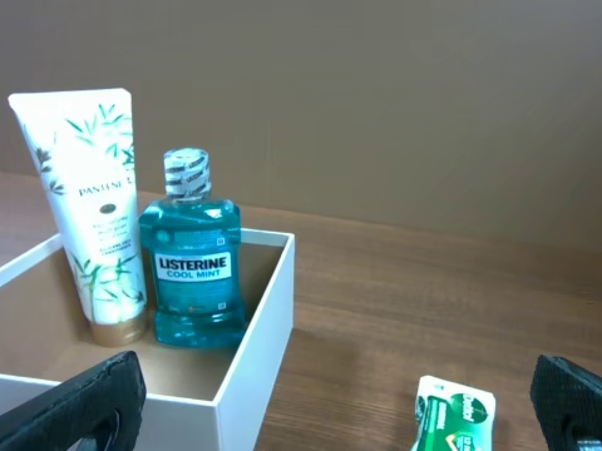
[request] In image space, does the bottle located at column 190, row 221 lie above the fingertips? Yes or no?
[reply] Yes.
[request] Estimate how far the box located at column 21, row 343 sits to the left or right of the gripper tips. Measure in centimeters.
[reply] I'd say 24.3 centimeters to the left.
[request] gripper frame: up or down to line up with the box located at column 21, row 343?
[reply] Go down.
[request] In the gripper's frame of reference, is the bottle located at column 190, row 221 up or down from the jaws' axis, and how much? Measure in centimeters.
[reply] It's 5.3 centimeters down.
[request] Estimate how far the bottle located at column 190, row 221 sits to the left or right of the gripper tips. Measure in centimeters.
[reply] I'd say 12.0 centimeters to the left.
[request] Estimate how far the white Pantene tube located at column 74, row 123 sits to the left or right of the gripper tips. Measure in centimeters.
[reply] I'd say 19.2 centimeters to the left.
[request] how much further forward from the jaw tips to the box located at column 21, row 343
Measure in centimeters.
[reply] I'd say 16.1 centimeters.
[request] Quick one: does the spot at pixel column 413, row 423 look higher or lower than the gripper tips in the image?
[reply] The spot at pixel column 413, row 423 is lower in the image.
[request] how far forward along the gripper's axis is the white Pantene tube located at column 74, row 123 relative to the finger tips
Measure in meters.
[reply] 0.211 meters more.
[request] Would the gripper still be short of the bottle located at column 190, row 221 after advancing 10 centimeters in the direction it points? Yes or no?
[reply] Yes.
